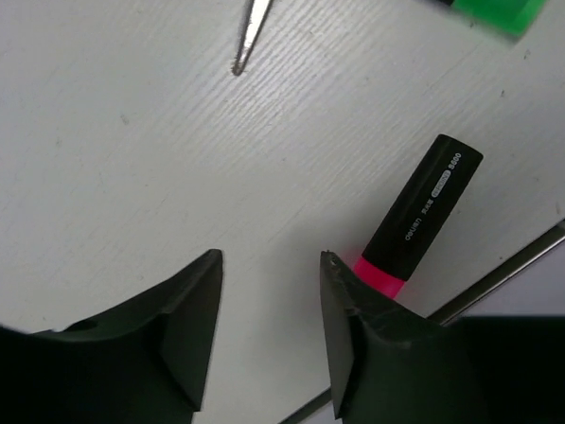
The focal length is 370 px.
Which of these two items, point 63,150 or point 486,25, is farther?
point 63,150

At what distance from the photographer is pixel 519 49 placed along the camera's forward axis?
170 millimetres

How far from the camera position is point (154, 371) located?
76 mm

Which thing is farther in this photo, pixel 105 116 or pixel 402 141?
pixel 105 116

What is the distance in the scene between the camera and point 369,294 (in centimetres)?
9.7

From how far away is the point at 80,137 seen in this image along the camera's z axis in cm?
22.3

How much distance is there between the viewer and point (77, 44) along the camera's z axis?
0.21 metres

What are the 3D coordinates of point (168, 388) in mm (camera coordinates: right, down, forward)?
(-26, 41, 85)

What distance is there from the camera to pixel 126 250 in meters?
0.23

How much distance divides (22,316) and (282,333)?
0.631ft

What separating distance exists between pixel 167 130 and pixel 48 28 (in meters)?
0.09

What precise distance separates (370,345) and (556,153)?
17.1 centimetres

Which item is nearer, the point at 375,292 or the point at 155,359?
the point at 155,359

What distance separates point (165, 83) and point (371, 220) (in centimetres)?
13.6

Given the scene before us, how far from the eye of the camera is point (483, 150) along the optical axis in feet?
0.60

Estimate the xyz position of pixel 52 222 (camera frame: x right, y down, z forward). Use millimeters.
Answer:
(-151, 7, 241)

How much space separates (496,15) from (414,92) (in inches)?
1.74

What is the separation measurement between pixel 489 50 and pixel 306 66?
8.7 cm

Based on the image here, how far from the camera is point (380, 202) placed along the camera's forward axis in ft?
0.65

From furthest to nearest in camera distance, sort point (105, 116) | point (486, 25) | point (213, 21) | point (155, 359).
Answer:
point (105, 116)
point (213, 21)
point (486, 25)
point (155, 359)

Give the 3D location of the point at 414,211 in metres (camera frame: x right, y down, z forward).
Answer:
(0.065, 0.000, 0.182)

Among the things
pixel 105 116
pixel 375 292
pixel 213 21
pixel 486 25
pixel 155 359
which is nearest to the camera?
pixel 155 359

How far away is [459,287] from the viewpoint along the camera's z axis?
201 mm
